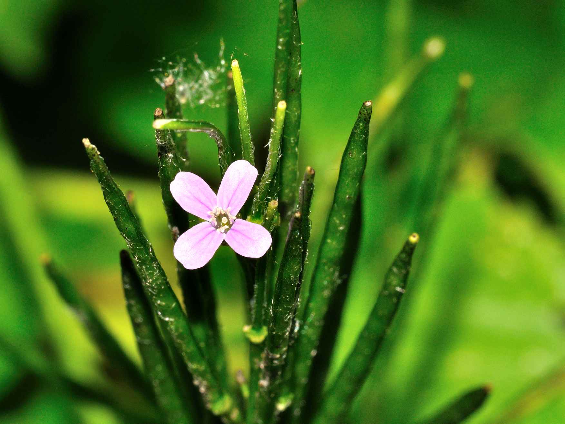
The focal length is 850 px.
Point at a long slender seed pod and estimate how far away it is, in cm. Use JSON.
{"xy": [189, 277], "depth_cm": 7.1}
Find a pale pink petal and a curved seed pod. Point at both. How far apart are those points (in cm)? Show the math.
Pale pink petal: at (236, 185), depth ≈ 6.5 cm
Curved seed pod: at (159, 286), depth ≈ 6.8 cm
Offset across the image ≈ 1.0 cm
Depth offset = 6.8 - 6.5 = 0.3 cm
Total distance = √(offset across the image² + depth offset²) = √(1.0² + 0.3²) = 1.0 cm
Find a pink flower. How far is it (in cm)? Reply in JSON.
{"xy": [218, 216], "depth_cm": 6.6}
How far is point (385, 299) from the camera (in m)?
0.071
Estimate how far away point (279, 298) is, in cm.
6.6
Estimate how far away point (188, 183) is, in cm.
6.6
